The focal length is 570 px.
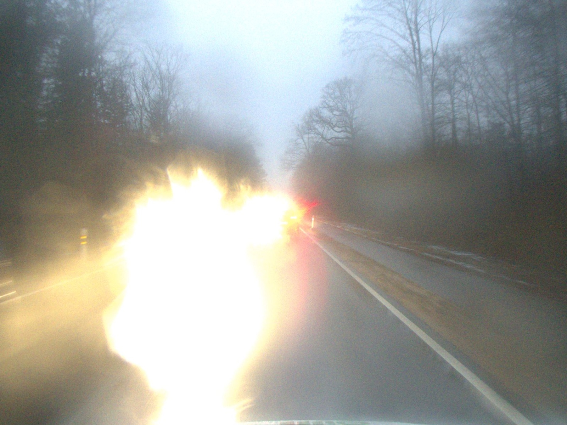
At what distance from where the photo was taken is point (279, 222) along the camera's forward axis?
1128 inches

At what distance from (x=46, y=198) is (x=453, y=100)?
86.7 feet

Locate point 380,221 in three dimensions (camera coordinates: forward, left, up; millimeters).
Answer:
(51389, -8707, -734)

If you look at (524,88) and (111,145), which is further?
(111,145)

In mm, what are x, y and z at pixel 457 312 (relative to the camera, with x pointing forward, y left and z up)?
(9308, -2846, -1558)

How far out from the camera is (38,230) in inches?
1140

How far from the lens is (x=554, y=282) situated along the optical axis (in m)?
13.5

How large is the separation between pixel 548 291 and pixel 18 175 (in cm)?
2172

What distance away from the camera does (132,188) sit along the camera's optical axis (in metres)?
48.1

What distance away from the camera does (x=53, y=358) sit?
6173mm

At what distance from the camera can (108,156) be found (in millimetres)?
37242

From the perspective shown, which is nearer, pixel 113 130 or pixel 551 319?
pixel 551 319

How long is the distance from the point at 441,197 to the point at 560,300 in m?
29.3

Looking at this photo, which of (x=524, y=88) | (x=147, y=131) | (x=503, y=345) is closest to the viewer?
(x=503, y=345)

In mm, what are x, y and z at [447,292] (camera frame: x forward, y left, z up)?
(11258, -3239, -1506)

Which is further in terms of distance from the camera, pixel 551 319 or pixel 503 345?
pixel 551 319

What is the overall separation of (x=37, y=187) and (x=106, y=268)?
1394cm

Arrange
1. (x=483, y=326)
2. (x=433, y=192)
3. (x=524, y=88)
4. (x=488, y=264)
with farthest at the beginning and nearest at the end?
(x=433, y=192) → (x=524, y=88) → (x=488, y=264) → (x=483, y=326)

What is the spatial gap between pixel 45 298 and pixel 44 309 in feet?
0.57

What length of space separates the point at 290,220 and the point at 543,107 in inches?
534

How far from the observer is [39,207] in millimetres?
28377

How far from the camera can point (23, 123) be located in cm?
2493

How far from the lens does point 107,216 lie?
37406 mm
